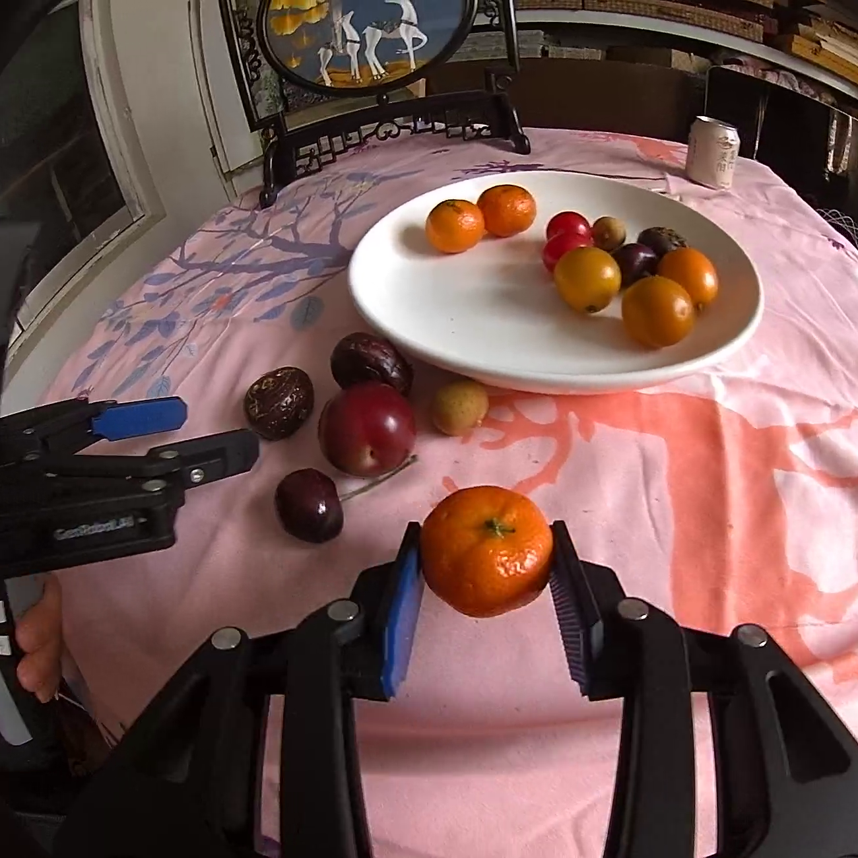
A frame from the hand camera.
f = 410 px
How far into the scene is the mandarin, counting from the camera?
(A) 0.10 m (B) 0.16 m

A

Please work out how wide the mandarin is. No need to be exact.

0.04 m.

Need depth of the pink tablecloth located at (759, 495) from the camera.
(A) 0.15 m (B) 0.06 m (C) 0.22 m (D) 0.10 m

A

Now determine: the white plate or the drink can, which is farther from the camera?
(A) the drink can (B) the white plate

A

